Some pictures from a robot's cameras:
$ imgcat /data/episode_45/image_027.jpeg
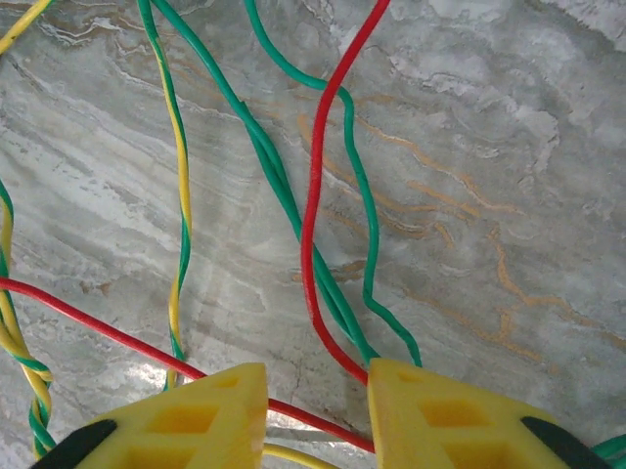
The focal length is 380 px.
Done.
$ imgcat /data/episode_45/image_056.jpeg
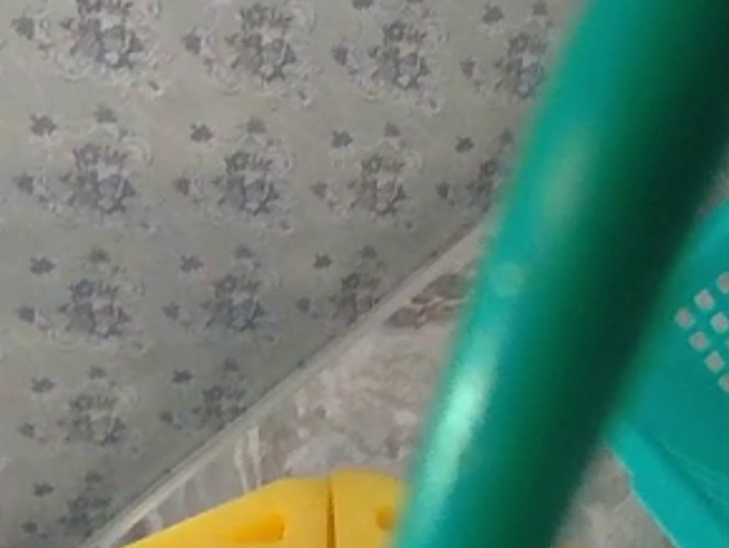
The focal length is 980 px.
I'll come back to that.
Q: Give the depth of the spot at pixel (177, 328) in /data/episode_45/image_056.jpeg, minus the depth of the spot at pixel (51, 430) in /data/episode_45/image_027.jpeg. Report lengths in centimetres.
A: 47.8
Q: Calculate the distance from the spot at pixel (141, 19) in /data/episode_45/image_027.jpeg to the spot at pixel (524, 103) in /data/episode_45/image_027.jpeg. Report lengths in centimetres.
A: 12.6
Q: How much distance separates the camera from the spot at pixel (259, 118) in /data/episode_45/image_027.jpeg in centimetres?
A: 12.1
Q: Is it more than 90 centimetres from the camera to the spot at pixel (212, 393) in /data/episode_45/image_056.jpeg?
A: no
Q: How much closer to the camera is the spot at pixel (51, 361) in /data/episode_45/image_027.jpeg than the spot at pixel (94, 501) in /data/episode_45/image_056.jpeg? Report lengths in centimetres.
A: 53.3
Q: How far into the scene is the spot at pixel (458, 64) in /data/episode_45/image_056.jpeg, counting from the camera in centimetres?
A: 58.2
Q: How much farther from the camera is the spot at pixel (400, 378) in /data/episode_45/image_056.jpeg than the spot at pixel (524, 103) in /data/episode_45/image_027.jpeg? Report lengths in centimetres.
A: 44.9
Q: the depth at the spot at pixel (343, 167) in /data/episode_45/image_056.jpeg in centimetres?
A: 59.1
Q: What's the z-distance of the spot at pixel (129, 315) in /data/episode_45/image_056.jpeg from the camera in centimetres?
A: 58.9
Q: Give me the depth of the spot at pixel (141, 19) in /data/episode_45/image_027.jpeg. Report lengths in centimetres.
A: 12.8
